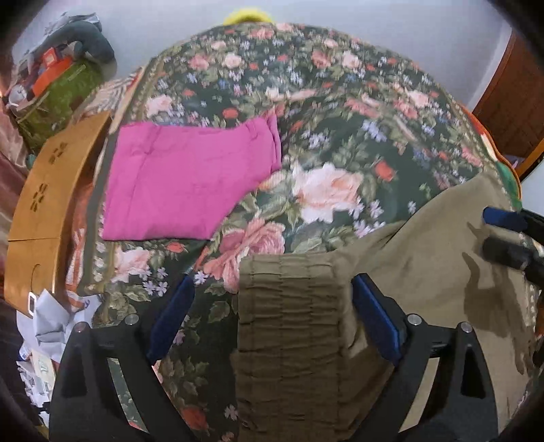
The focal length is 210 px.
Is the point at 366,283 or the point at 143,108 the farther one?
the point at 143,108

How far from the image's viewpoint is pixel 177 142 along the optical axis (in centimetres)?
25.4

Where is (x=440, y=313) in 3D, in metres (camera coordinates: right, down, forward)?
(0.117, 0.066, 0.099)

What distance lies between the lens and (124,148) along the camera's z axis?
231 mm

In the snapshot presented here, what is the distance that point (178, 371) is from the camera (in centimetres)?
10.3

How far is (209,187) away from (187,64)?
0.313 meters

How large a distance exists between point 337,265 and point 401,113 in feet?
1.046

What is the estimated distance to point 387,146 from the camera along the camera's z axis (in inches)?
6.61

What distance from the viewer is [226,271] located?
5.26 inches

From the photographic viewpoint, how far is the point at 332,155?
6.58 inches

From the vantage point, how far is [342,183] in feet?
0.499

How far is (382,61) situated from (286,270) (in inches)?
20.03

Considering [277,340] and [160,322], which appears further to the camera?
[277,340]

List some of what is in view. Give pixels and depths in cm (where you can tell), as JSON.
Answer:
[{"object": "folded magenta fabric garment", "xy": [190, 180], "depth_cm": 23.8}, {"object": "olive-brown cotton pants", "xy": [425, 258]}]

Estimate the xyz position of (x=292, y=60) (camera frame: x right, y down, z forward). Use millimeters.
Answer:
(40, -332, 345)

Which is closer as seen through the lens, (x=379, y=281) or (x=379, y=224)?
(x=379, y=281)

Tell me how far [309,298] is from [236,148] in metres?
0.225

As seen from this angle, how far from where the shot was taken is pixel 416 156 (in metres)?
0.176
